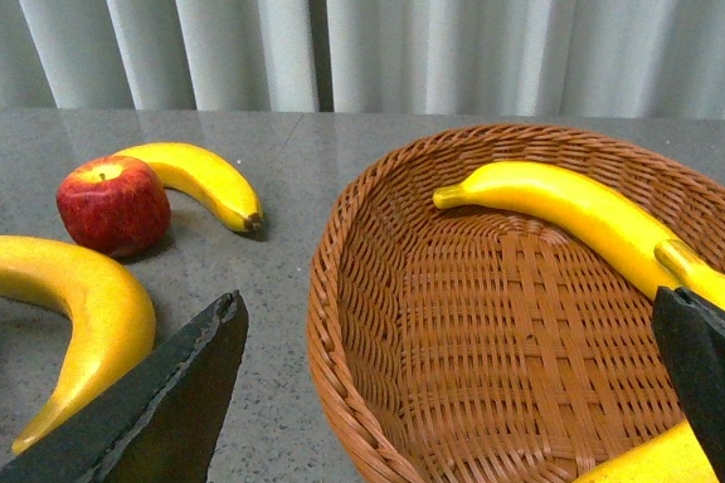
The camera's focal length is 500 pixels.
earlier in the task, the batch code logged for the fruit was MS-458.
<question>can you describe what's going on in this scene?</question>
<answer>a brown wicker basket with bananas in it sits on a speckled grey surface. to its left there's a red apple and a couple more bananas lying loose. behind it all is a pale ridged backdrop, and the gripper's dark fingers poke in from the sides.</answer>
<question>Which way to the wicker basket at (x=369, y=260) from the tool tip, left or right? Reply in plain English.</question>
<answer>With respect to the fingers, the wicker basket at (x=369, y=260) is located on the left.</answer>
<question>What's the z-distance of the wicker basket at (x=369, y=260) from the camera? Reply in plain English.</question>
<answer>From the lens, the wicker basket at (x=369, y=260) is about 0.309 m away.</answer>
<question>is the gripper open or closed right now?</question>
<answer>it's open, with its two dark fingers spread well apart.</answer>
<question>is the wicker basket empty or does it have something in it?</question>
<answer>it's got some bananas in it.</answer>
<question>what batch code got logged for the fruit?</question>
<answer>the batch code was MS-458.</answer>
